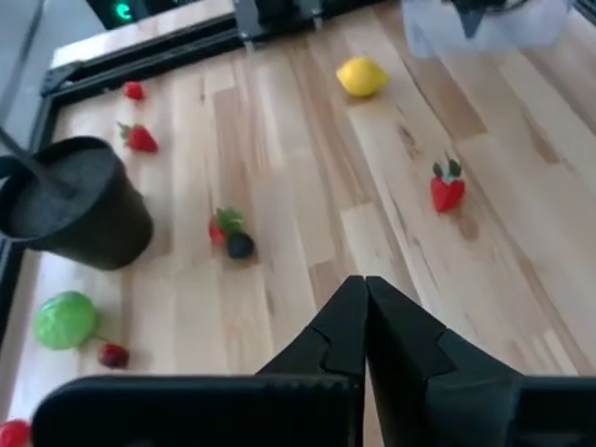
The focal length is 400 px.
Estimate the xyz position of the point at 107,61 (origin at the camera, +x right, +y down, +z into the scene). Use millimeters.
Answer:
(-293, -251, 651)

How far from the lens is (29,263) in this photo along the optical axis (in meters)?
0.47

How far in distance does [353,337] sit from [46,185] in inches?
15.52

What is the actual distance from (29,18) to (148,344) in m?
3.66

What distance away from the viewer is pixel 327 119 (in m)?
0.47

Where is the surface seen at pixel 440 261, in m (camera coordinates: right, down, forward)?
(0.124, 0.033, 0.339)

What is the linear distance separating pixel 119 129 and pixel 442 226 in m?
0.45

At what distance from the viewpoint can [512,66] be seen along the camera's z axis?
0.44 meters

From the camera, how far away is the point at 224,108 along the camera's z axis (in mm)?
534

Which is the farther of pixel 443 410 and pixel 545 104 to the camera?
pixel 545 104

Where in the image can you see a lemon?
(359,77)

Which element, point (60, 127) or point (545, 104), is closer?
point (545, 104)

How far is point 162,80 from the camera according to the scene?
610mm

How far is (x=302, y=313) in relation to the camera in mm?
349

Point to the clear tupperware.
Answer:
[481,31]

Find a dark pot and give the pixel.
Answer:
(72, 205)

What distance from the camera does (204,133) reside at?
1.697 feet

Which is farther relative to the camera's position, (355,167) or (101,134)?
(101,134)

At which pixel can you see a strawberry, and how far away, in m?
(446, 190), 0.349 m

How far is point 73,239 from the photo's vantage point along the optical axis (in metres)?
0.36
